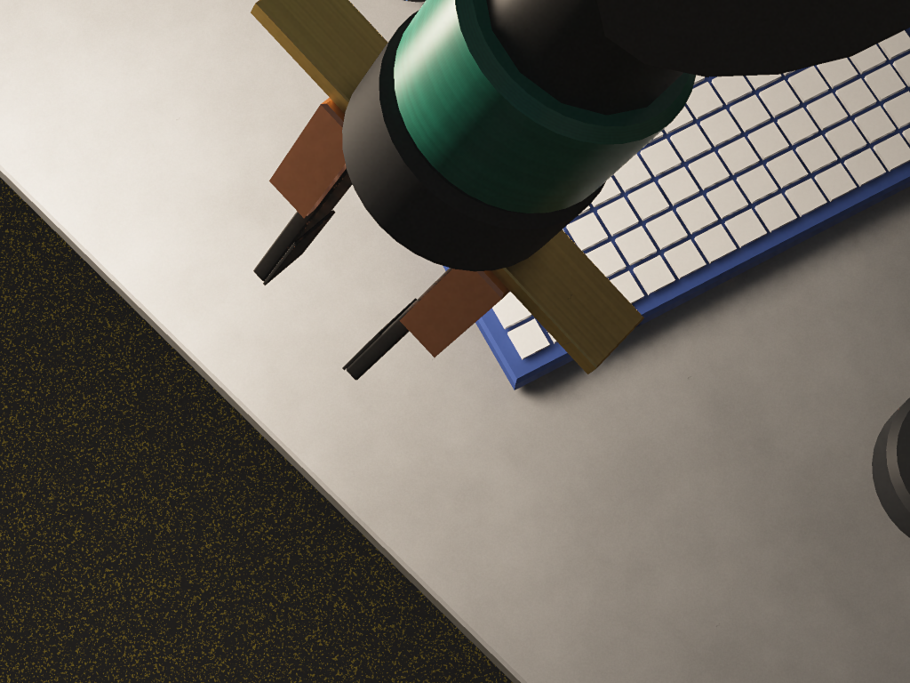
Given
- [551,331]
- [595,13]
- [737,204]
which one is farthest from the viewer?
[737,204]

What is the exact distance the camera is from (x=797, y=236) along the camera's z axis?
0.83 metres

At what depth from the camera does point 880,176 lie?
84.3 cm

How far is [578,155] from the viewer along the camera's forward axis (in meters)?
0.35

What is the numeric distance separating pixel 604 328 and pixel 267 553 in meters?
1.32

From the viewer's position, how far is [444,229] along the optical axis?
1.282 feet

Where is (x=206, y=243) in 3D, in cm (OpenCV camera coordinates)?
(-13.5, -5.3, 84.3)

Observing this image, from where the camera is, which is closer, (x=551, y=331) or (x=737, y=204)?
(x=551, y=331)

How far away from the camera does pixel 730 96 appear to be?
0.85 meters

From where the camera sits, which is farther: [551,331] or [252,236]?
[252,236]

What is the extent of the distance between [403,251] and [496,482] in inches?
5.41

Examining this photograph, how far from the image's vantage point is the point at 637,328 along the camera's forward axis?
83.0cm

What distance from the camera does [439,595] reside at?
783 mm

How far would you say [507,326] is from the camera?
31.91 inches

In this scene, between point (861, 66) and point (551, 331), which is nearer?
point (551, 331)

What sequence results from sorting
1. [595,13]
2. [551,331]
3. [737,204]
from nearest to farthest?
[595,13] → [551,331] → [737,204]

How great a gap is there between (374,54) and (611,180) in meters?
0.42

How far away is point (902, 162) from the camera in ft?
2.76

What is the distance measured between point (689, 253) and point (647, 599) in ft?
0.60

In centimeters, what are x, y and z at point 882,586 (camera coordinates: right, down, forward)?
(21.6, 12.4, 78.7)

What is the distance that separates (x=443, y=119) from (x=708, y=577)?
18.77 inches

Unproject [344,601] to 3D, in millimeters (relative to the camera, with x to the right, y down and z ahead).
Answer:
(-120, 281, 1680)

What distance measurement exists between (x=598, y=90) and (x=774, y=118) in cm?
53.8
